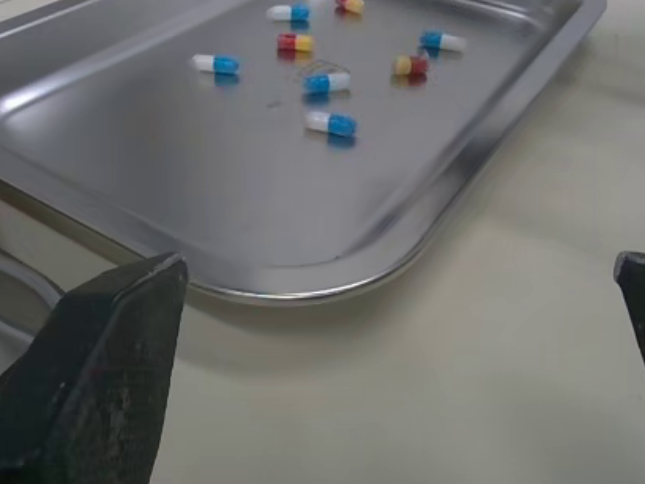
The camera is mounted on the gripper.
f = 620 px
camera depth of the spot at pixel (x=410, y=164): 23.0 cm.
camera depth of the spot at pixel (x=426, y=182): 21.8 cm.
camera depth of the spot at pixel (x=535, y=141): 24.4 cm.
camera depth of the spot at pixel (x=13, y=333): 15.4 cm.
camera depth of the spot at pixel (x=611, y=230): 20.3 cm.
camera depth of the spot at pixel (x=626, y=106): 27.1 cm.
